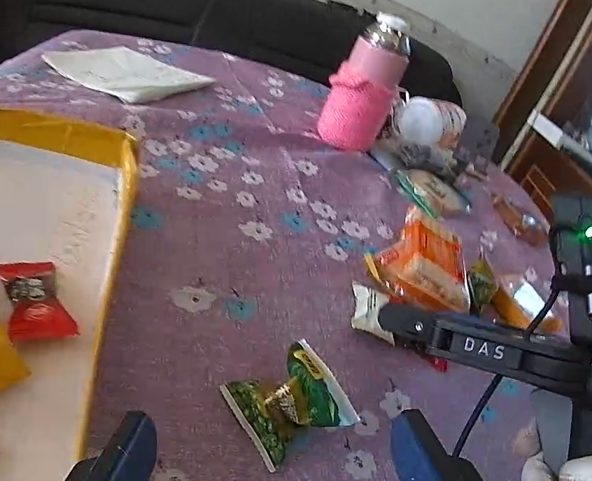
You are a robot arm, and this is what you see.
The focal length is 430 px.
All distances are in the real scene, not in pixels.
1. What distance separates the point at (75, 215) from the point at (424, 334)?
About 23.2 centimetres, straight-line.
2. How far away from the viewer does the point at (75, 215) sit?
It's about 26.4 centimetres away.
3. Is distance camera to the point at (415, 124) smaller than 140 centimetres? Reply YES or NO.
YES
